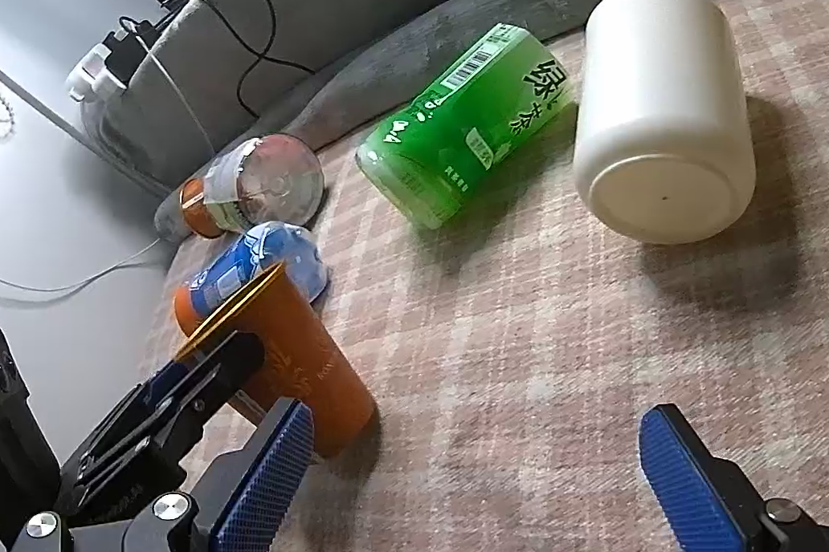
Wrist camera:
Prompt: If a strip of tape covers one side edge of the picture far enough to hide the white jar but not the green bottle at pixel 430,152, which edge is it on: left or right?
Response: Right.

Prompt: With only leftward moves allowed in the camera's view, which of the white jar or the green bottle at pixel 430,152 should be moved to close the gap between them?
Response: The white jar.

Prompt: If a background remover erased everything farther away than the nearer of the green bottle at pixel 430,152 and the white jar, would the green bottle at pixel 430,152 be erased?
Response: Yes.

Prompt: If the camera's near clipping plane were pushed steadily outward, which of the green bottle at pixel 430,152 or the white jar would get clipped first?
Response: The white jar.

